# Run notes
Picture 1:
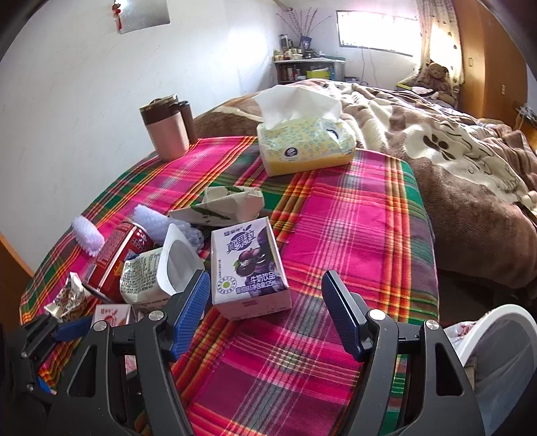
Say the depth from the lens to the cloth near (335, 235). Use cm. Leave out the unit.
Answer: 19.4
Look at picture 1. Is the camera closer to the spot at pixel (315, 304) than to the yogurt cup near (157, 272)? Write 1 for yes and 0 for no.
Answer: 0
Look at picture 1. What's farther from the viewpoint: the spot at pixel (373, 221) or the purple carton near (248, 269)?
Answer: spot at pixel (373, 221)
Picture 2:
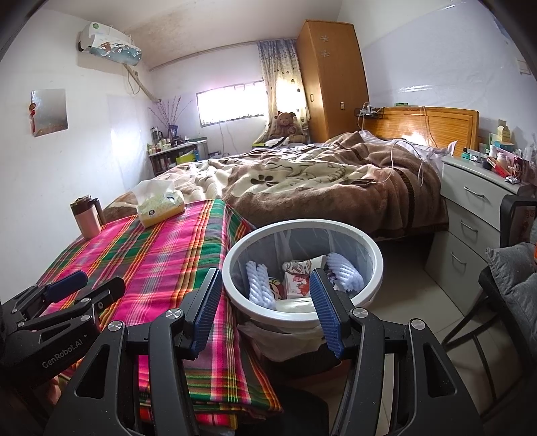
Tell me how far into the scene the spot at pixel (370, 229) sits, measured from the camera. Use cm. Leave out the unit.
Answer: 68.8
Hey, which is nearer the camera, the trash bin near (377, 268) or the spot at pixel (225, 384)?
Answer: spot at pixel (225, 384)
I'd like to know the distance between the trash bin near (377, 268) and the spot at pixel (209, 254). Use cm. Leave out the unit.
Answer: 26.1
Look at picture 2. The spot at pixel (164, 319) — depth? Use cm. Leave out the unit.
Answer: 7.0
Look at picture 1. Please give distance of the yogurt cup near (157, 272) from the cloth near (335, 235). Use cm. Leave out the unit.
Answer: 15.9
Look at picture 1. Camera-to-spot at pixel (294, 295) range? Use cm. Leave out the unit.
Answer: 15.8
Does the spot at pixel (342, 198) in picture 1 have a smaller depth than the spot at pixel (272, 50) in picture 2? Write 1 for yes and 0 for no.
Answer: 1
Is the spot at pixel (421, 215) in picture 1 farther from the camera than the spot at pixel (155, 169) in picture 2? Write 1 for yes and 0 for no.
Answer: 0
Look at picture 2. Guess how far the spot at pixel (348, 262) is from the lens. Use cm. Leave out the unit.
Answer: 30.8
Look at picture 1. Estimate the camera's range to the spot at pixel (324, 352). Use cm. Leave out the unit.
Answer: 12.1
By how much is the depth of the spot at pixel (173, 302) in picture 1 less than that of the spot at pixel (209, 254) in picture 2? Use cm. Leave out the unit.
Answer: 25.8
